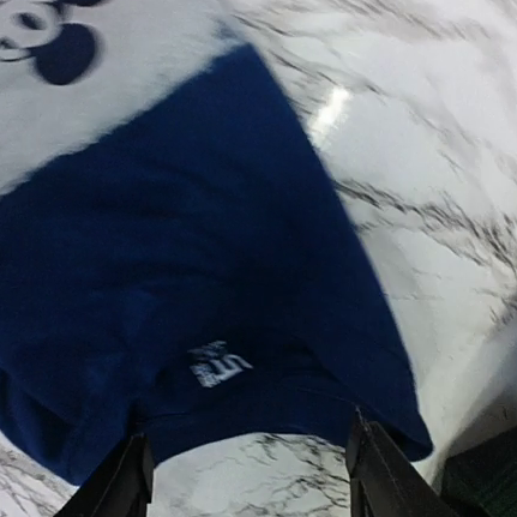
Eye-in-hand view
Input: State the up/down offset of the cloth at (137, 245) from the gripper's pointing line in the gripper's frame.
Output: I'd say 1.4 cm up.
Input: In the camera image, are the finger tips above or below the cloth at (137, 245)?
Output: The finger tips appear below the cloth at (137, 245) in the camera image.
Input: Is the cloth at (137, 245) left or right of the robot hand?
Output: Left, I think.
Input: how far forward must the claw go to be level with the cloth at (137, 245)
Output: Still 9.1 cm.
